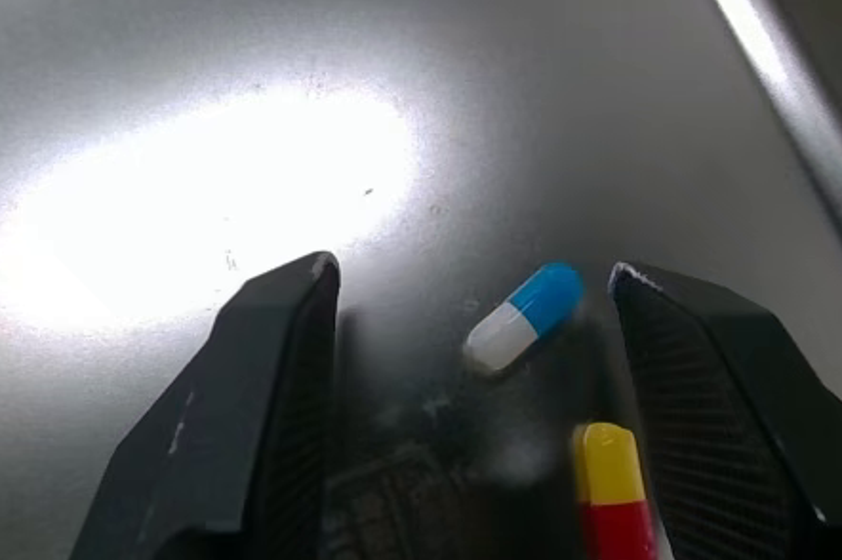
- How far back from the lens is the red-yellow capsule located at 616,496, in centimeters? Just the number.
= 10.1
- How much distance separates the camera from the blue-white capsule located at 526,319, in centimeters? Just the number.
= 11.2
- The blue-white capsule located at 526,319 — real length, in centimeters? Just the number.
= 2.1
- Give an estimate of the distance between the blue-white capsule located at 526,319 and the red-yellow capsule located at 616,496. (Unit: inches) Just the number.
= 1.1
